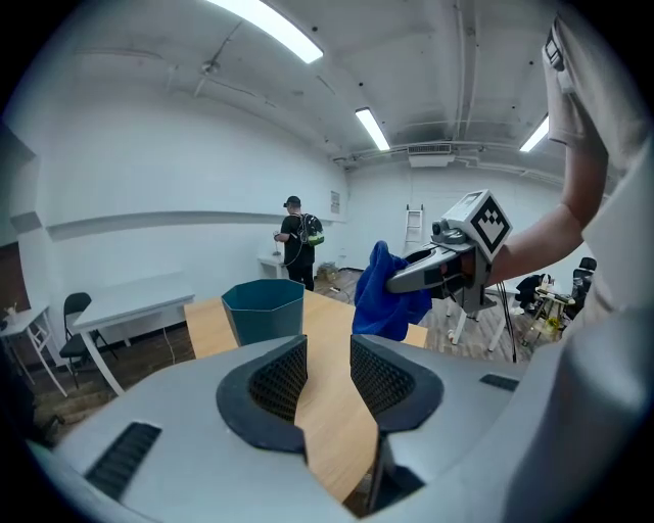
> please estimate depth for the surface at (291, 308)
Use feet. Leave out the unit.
1.2
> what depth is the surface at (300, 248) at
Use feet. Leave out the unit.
6.9
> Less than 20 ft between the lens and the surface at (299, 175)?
yes
